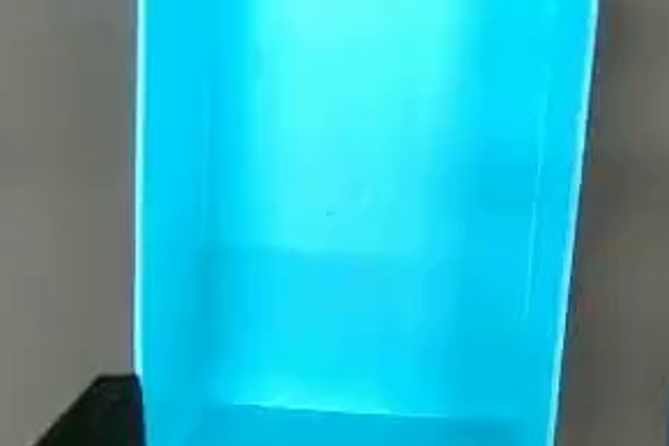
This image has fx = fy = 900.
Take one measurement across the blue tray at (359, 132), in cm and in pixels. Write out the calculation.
Actual span ~ 24.3 cm
Opposite edges: (137, 224), (571, 253)
Span in pixels = sqrt((571 - 137)**2 + (253 - 224)**2) = 435 px
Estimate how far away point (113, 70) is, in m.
0.58
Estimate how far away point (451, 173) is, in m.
0.59
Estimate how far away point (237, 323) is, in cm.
60.9
